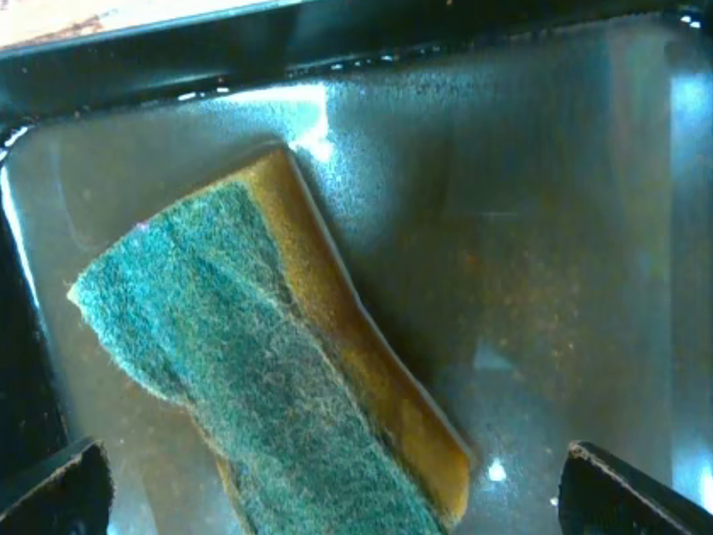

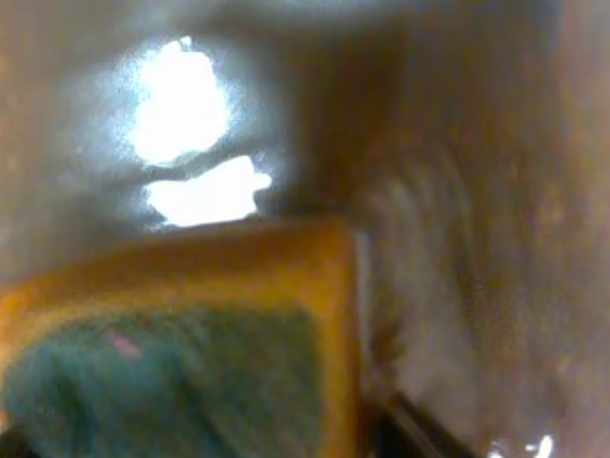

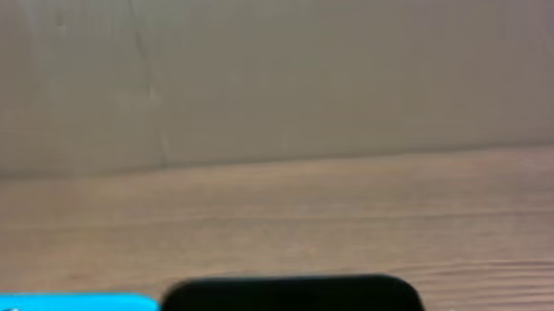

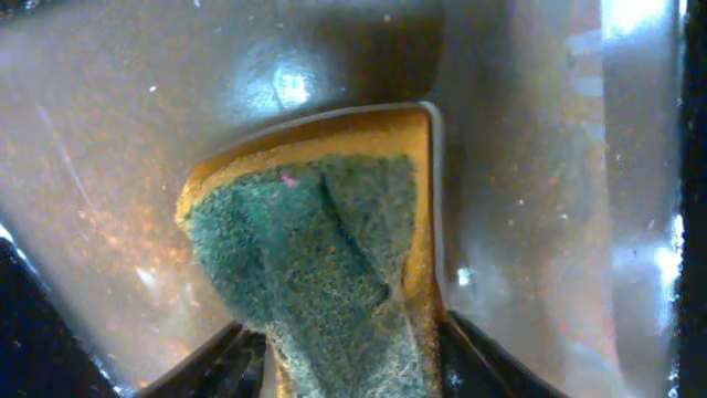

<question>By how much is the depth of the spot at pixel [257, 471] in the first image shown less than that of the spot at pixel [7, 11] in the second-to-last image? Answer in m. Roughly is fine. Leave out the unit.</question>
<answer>0.42</answer>
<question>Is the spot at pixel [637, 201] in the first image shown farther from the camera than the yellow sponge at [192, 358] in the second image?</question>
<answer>yes</answer>
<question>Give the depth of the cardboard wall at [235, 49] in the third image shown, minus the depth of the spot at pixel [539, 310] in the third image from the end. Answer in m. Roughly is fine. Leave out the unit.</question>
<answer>0.48</answer>
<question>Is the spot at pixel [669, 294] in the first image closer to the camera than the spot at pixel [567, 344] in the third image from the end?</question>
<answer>no</answer>
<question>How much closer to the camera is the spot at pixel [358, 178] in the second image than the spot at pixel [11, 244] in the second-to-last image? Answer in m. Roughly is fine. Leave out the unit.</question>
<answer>0.38</answer>
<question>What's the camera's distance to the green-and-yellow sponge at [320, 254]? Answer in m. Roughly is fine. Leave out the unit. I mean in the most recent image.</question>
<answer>0.07</answer>
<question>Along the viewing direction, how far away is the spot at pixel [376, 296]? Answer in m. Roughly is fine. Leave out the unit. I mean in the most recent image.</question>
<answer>0.07</answer>
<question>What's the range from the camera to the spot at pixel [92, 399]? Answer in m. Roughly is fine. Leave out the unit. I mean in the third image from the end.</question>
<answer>0.07</answer>
